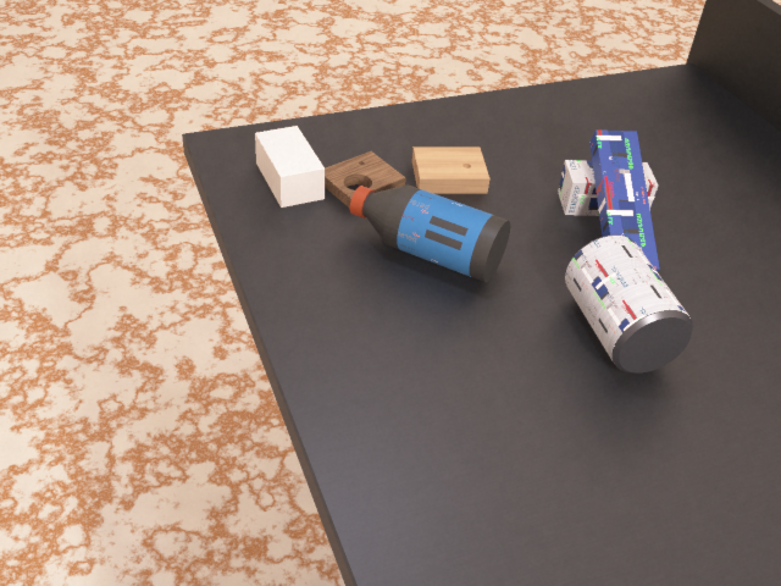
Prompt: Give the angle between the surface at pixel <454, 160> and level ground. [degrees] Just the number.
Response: 0

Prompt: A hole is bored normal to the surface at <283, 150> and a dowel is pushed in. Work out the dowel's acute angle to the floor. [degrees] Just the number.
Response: 90

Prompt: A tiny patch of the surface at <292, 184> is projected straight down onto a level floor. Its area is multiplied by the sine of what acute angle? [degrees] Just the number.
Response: 0

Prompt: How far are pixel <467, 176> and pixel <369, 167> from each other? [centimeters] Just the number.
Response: 10.8

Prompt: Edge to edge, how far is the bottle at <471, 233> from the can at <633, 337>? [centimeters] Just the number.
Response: 6.7

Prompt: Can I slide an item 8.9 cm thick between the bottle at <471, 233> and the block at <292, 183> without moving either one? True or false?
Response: false

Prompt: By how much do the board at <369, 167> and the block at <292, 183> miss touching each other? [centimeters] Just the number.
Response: 0.5

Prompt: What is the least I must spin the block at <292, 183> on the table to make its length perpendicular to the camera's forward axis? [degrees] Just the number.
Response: 66

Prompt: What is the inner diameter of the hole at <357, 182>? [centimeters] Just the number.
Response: 3.1

